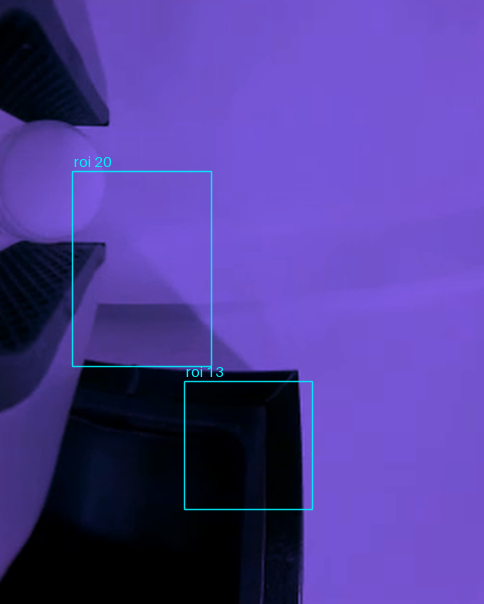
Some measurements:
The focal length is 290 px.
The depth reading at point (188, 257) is 60.7 centimetres.
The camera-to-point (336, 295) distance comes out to 53.6 centimetres.
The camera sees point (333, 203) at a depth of 52.2 centimetres.
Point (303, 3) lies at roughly 20.9 centimetres from the camera.
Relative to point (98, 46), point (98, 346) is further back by 37.1 centimetres.
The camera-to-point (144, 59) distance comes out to 27.9 centimetres.
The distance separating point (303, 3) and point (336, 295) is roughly 47.3 centimetres.
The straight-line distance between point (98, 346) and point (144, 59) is 57.2 centimetres.
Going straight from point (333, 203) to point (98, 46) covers 48.5 centimetres.
